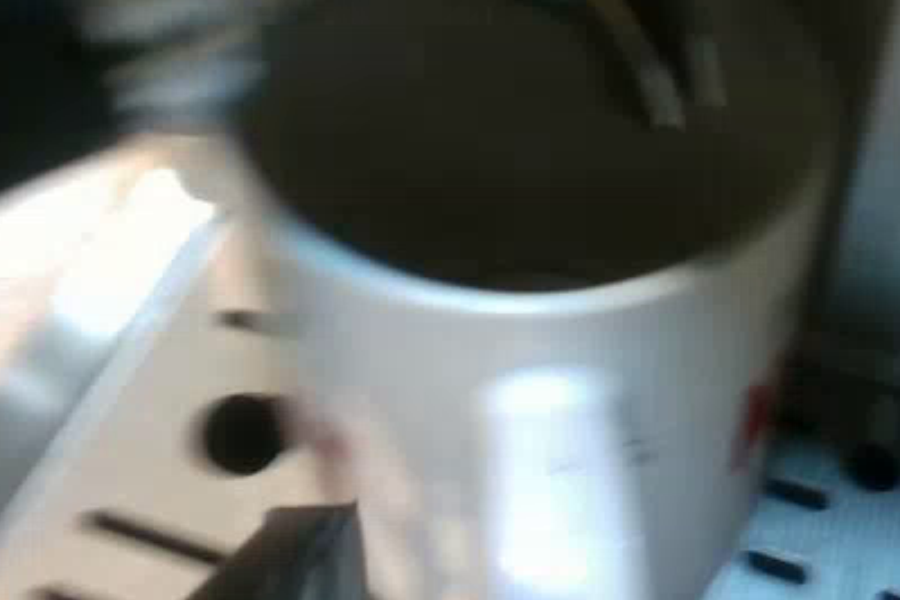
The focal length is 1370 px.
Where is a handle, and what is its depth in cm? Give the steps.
Position in the image: (565, 535)
Endpoints: (491, 580), (644, 571)
Apparent size = √((644 − 491)² + (580 − 571)²) = 153 px
Actual size ≈ 1.6 cm
Distance = focal length × actual size ÷ apparent size = 1370 × 1.6 ÷ 153 = 14.3 cm
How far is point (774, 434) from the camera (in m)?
0.254
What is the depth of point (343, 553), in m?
0.113
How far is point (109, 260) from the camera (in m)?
0.271
